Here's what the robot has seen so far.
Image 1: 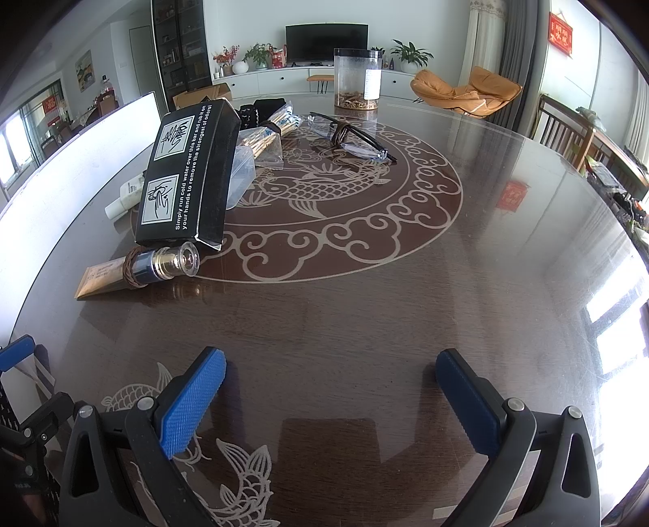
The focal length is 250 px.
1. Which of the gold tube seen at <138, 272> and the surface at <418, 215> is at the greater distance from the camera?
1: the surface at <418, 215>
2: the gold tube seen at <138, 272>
1
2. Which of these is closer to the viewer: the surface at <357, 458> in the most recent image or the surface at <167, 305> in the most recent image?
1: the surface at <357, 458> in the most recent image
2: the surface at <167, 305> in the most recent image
1
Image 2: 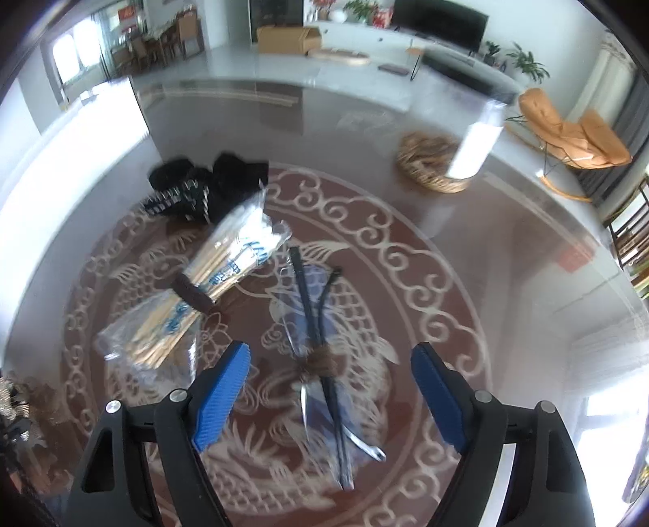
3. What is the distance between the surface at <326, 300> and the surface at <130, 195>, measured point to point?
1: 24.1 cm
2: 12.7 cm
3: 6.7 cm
1
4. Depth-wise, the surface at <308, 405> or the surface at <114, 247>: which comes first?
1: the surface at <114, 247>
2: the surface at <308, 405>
2
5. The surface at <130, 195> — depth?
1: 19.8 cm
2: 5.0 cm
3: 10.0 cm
1
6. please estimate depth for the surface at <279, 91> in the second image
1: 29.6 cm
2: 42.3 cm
1
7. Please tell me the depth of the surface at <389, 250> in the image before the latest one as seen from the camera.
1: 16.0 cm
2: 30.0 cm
1
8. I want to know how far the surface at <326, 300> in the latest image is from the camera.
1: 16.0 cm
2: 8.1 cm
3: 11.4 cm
1
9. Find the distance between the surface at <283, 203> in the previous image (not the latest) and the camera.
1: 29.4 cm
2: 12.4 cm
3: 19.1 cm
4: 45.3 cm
3
